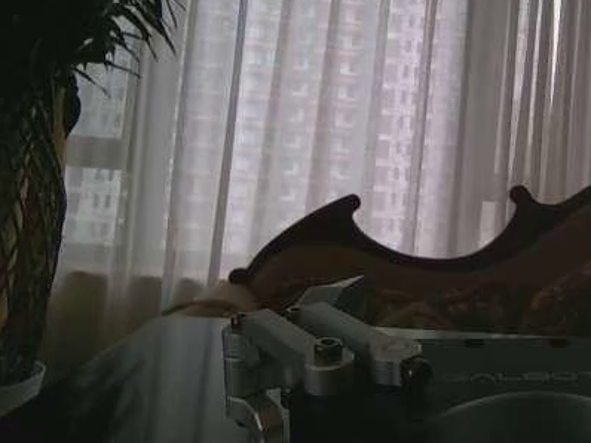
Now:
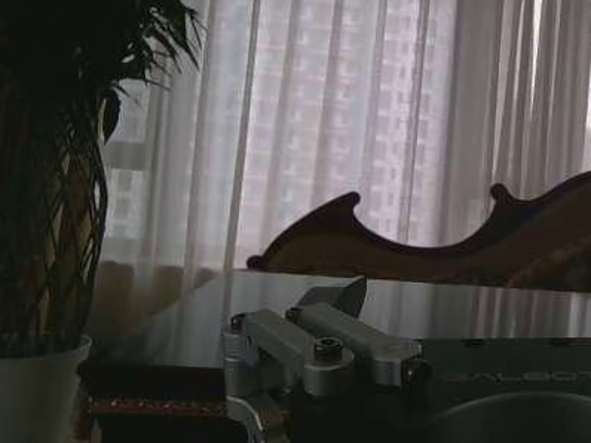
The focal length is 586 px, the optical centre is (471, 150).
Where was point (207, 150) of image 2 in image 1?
[189, 148]
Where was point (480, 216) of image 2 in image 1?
[496, 222]
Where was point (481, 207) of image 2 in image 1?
[497, 212]
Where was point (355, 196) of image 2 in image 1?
[355, 200]
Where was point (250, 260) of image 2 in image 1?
[233, 274]
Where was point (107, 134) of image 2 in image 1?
[68, 127]
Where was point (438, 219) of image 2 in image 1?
[449, 226]
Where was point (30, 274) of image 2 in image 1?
out of view
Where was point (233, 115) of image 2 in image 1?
[219, 108]
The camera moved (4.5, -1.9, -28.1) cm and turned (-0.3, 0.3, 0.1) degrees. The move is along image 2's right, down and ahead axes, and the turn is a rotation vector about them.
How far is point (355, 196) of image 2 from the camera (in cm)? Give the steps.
Match in image 1: (355, 200)
Lens distortion: small
Without the rotation = (355, 200) rotated by (0.3, -0.3, -0.1) degrees = (352, 197)
Disparity in x = 352 - 355 = -3 px, too small to triangulate
Depth ≈ 211.0 cm
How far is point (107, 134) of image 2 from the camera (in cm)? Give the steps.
Match in image 1: (68, 127)
Lens distortion: small
Without the rotation = (68, 127) rotated by (0.3, -0.3, -0.1) degrees = (63, 125)
Disparity in x = 63 - 107 = -44 px
Pixels from centre = 63 - 471 = -408 px
Depth = (focal length * move right - pixels from centre * move ahead) / disparity = (586 * 4.5 - (-408) * (-28.1)) / (-44) = (2637 - 11464.8) / (-44) = -8827.8 / (-44) = 200.6 cm
